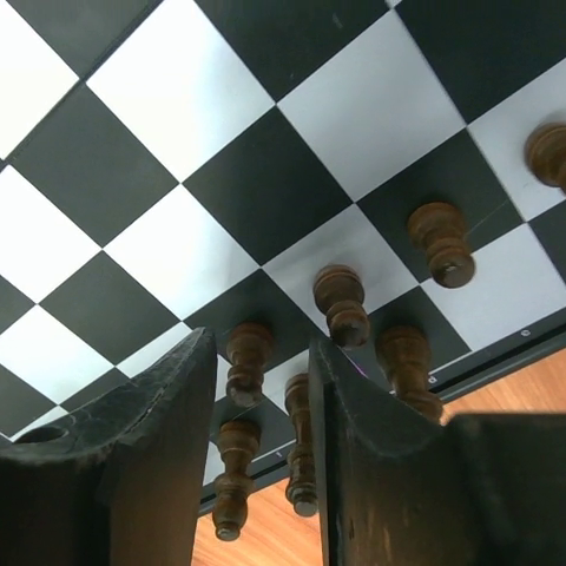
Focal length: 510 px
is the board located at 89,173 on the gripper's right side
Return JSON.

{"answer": false}

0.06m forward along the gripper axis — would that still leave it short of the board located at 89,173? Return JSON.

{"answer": false}

